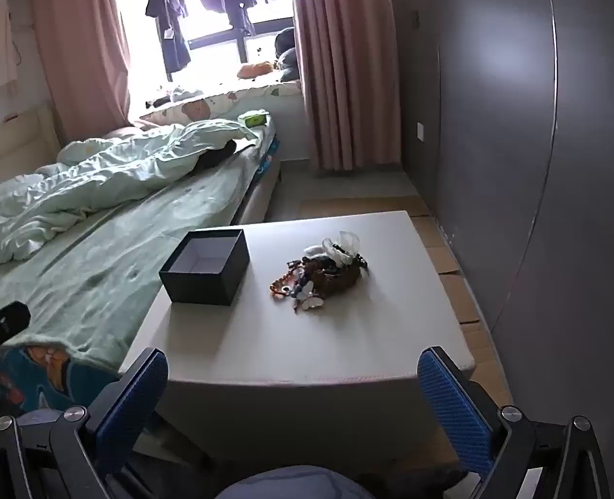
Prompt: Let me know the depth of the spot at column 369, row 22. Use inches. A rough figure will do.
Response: 52 inches

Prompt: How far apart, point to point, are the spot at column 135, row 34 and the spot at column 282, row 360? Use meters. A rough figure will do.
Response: 2.59 meters

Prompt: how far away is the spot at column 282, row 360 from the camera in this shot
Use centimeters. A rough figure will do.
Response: 32 centimeters

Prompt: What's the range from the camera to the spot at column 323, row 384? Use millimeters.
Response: 286 millimeters

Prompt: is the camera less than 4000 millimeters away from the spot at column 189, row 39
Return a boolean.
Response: True

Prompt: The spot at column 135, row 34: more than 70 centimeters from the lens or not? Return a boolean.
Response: True

